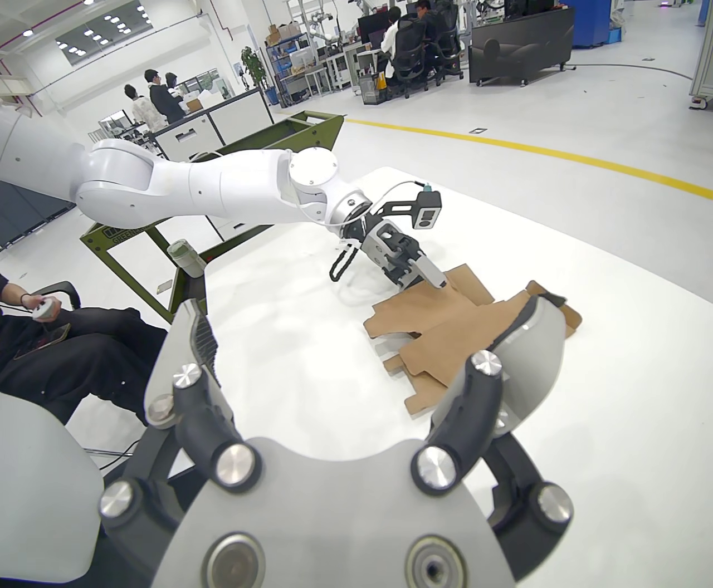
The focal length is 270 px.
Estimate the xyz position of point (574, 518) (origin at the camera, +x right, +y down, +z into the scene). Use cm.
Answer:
(19.7, 19.5, 20.6)

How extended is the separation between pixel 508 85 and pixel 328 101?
3.03 m

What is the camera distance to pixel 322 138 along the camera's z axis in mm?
732

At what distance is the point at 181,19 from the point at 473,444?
7193 millimetres

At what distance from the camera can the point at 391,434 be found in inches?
11.96

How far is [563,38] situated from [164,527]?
16.037 feet

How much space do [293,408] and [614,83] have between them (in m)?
4.09

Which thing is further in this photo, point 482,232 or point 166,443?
point 482,232

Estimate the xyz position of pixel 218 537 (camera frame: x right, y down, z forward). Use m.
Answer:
(-0.023, 0.046, 0.048)

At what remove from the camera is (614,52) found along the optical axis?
3.03 m

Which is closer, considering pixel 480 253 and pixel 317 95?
pixel 480 253

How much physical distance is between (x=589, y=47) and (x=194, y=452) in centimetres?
601.4

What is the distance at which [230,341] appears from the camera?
0.50m

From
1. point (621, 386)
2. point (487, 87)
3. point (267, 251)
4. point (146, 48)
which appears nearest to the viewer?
point (621, 386)

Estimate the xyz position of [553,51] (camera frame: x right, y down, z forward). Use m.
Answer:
(2.521, -2.846, 2.887)

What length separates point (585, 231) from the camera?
1.26 metres

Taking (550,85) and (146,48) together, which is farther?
(146,48)

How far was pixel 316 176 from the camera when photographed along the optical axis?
0.39 metres

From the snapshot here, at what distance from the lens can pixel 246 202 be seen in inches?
14.78

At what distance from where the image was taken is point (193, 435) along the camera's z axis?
6.5 cm

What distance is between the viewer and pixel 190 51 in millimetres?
4720

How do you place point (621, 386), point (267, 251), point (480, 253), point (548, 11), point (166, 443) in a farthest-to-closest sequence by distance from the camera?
point (548, 11) → point (267, 251) → point (480, 253) → point (621, 386) → point (166, 443)

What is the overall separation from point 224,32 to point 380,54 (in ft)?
10.72
